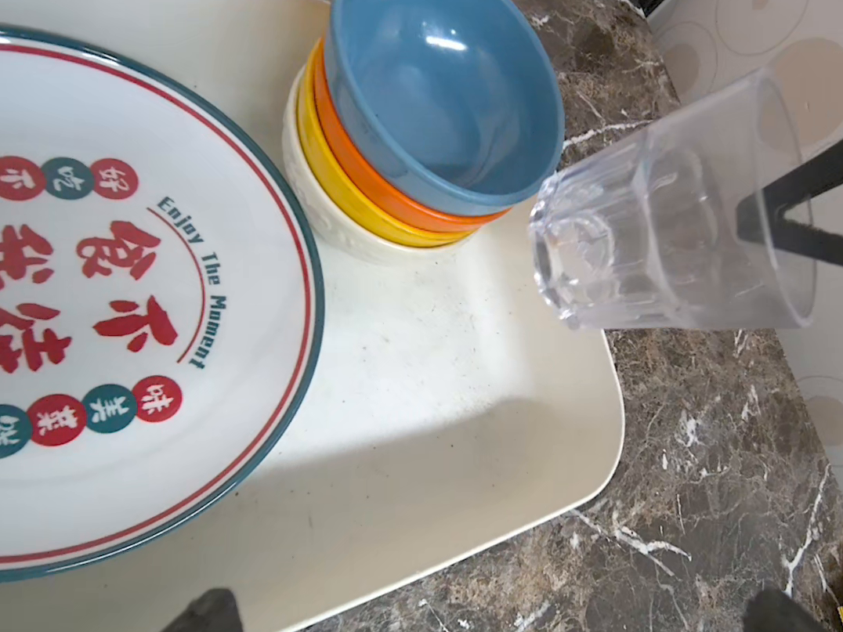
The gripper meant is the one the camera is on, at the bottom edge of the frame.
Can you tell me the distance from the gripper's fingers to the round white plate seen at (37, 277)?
22.5cm away.
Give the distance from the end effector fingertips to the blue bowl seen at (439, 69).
Estimated at 24.6cm.
